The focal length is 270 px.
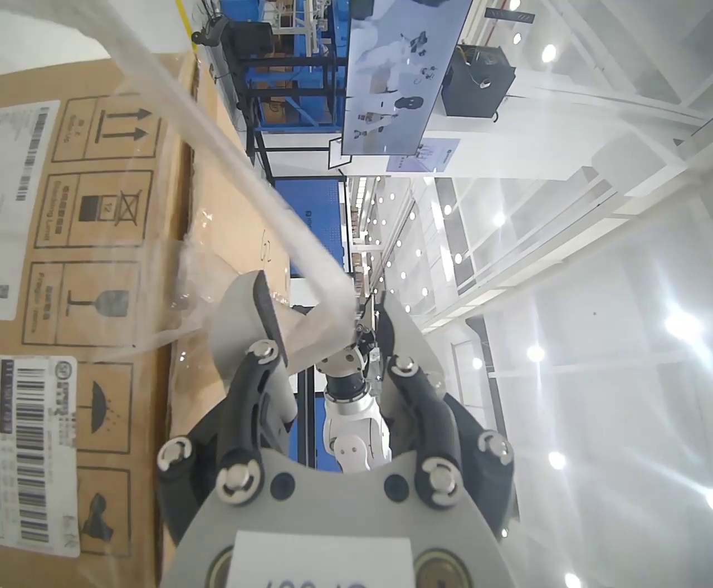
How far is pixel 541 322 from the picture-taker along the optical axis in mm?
4551

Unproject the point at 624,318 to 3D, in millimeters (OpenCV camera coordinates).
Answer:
(4192, 284, 3667)

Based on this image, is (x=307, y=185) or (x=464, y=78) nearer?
(x=464, y=78)

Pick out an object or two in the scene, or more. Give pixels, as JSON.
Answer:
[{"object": "clear tape strip", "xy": [224, 162]}]

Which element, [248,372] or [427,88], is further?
[427,88]

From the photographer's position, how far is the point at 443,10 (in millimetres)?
1682

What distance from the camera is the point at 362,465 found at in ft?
1.28

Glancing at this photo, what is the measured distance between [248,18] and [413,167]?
2434 mm

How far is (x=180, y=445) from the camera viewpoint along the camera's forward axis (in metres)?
0.07

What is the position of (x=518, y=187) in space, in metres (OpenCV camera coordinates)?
(3.036, -1.902, 4.418)

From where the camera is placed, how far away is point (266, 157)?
3.42 m

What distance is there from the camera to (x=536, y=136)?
3.19 metres

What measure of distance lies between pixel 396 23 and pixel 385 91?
0.49 meters

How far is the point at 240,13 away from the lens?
6.772 ft

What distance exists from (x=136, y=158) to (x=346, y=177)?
4114 millimetres

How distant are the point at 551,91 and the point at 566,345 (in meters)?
3.67

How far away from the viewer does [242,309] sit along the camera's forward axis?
0.10 m

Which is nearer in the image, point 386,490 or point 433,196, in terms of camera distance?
point 386,490
